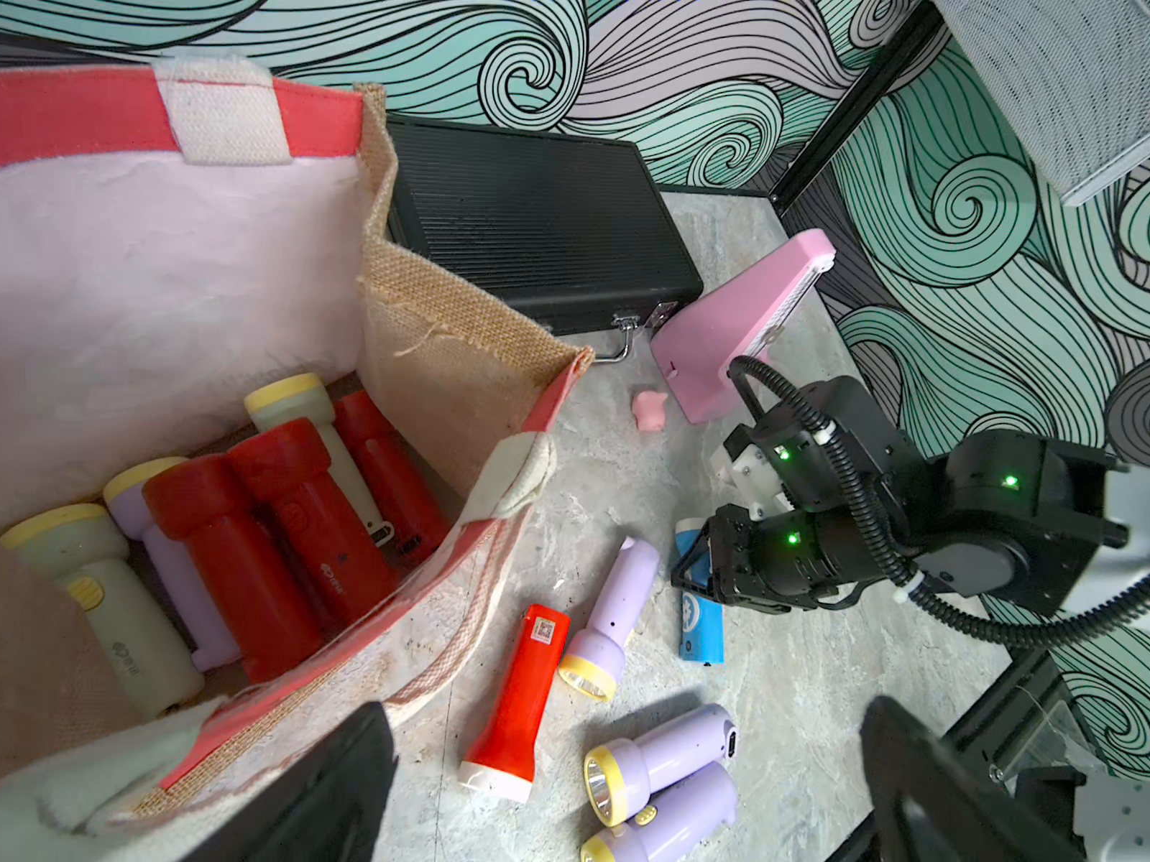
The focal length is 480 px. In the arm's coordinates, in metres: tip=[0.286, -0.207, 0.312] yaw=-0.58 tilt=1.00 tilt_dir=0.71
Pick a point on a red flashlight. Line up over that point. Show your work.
Red flashlight: pixel (196, 498)
Where the gripper would land: (452, 708)
Gap right in the image ≈ -0.158 m
Gap up in the image ≈ 0.096 m
Image right, in the arm's axes = (cos(yaw), sin(yaw)) = (cos(-0.58), sin(-0.58)) = (0.836, -0.548)
Image up, in the arm's axes = (-sin(yaw), cos(yaw)) = (0.548, 0.836)
Move = gap right × image right + gap up × image up = -0.158 × (0.836, -0.548) + 0.096 × (0.548, 0.836) = (-0.079, 0.167) m
Target = tip + move = (0.286, -0.207) + (-0.079, 0.167) = (0.207, -0.040) m
Distance to move = √((-0.079)² + 0.167²) = 0.185 m
Already lined up (within 0.02 m)? 0.185 ≥ 0.02, so no
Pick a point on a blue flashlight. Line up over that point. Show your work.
Blue flashlight: pixel (704, 626)
Where the gripper would land: (452, 708)
Gap right in the image ≈ 0.197 m
Gap up in the image ≈ 0.059 m
Image right, in the arm's axes = (cos(yaw), sin(yaw)) = (cos(-0.58), sin(-0.58)) = (0.836, -0.548)
Image up, in the arm's axes = (-sin(yaw), cos(yaw)) = (0.548, 0.836)
Move = gap right × image right + gap up × image up = 0.197 × (0.836, -0.548) + 0.059 × (0.548, 0.836) = (0.197, -0.059) m
Target = tip + move = (0.286, -0.207) + (0.197, -0.059) = (0.483, -0.266) m
Distance to move = √(0.197² + (-0.059)²) = 0.206 m
Already lined up (within 0.02 m)? 0.206 ≥ 0.02, so no
